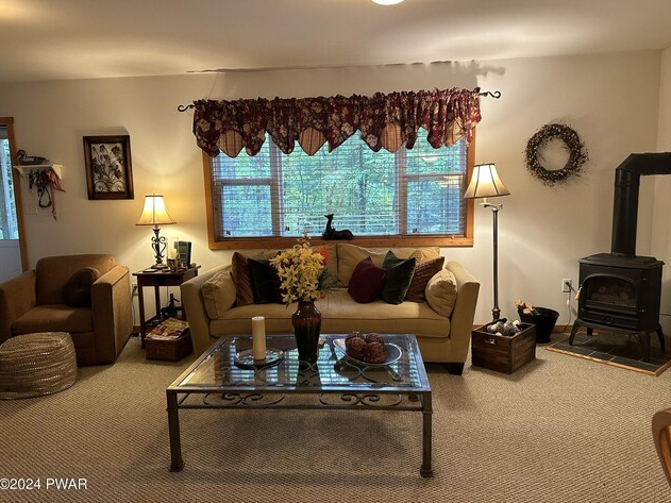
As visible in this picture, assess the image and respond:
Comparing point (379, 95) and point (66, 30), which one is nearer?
point (66, 30)

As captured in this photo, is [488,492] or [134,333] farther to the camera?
[134,333]

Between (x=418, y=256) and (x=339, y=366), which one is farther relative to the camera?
(x=418, y=256)

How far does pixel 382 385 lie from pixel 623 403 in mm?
1667

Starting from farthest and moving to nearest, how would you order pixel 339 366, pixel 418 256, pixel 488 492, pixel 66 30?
pixel 418 256
pixel 66 30
pixel 339 366
pixel 488 492

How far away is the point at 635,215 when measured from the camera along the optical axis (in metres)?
3.36

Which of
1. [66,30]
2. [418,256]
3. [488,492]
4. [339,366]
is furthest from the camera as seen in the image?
[418,256]

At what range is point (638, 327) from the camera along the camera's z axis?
322cm

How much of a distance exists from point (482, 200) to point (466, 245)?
420 mm

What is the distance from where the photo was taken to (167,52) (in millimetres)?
3423

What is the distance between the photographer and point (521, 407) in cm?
266

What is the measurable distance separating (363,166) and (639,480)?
2.95 m

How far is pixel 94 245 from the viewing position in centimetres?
428

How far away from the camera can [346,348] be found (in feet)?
8.06

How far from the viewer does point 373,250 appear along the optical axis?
4022 mm

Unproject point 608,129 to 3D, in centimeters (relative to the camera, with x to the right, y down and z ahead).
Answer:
(232, -104, 375)

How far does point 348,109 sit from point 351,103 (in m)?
0.05

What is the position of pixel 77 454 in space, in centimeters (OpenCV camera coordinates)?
(-134, 105, 230)

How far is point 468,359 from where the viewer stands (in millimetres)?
3454

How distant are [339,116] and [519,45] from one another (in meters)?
1.51

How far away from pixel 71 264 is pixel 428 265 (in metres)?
3.08

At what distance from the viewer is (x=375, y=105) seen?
3.80 meters

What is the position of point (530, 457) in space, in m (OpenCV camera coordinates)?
(0.95, 1.01, 2.16)
